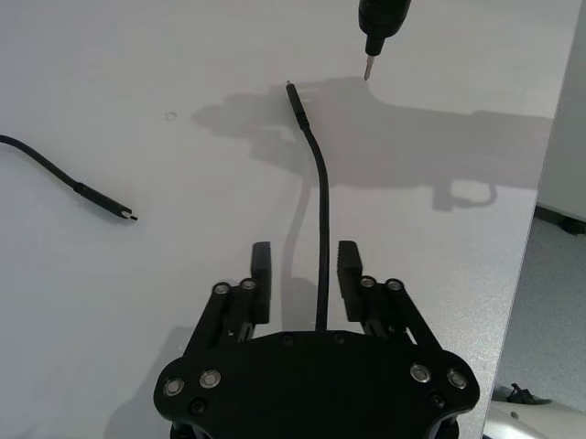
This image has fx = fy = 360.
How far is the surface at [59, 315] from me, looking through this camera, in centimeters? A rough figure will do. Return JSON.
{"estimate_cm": 20}
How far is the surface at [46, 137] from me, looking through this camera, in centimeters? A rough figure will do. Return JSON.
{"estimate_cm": 26}
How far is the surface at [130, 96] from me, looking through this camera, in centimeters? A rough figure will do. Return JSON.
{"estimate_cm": 29}
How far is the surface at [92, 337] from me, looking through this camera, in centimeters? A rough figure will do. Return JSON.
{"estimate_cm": 19}
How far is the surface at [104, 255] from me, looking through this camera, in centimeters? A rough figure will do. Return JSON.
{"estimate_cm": 22}
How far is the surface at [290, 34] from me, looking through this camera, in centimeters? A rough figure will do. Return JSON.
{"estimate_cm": 35}
